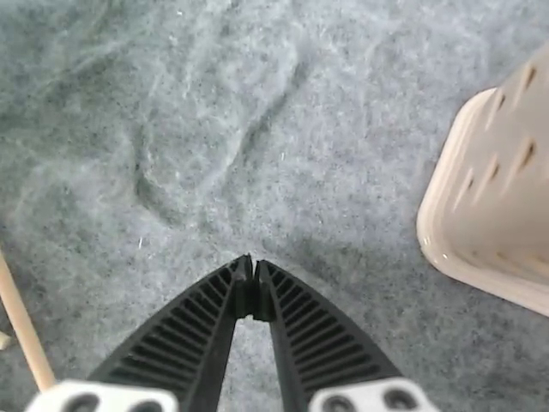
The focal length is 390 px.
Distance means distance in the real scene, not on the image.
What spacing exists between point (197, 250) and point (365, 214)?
6.5 cm

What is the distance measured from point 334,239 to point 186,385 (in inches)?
3.24

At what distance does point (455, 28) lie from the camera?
147mm

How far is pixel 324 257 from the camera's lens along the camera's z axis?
14.4 centimetres

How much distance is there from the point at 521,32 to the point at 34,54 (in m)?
0.19

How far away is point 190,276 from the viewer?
14.7 cm

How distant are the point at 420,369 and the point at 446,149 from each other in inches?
3.08

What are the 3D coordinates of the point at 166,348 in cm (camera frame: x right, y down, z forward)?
(-2.3, 3.2, 8.7)

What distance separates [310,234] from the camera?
0.14m

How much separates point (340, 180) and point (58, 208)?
111mm

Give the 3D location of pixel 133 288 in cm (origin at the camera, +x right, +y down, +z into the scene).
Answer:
(-5.2, 3.3, 14.8)

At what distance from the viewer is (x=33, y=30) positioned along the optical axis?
0.17 meters

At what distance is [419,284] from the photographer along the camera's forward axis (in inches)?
5.50

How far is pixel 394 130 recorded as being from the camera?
0.15 meters

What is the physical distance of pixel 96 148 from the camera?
156 millimetres

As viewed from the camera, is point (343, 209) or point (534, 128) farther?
point (343, 209)

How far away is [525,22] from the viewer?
14.5 centimetres

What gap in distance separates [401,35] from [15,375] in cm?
19.6

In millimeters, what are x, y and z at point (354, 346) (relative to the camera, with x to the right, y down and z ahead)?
(19, 32, 88)

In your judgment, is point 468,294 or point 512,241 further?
point 468,294

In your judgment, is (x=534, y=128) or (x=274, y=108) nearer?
(x=534, y=128)
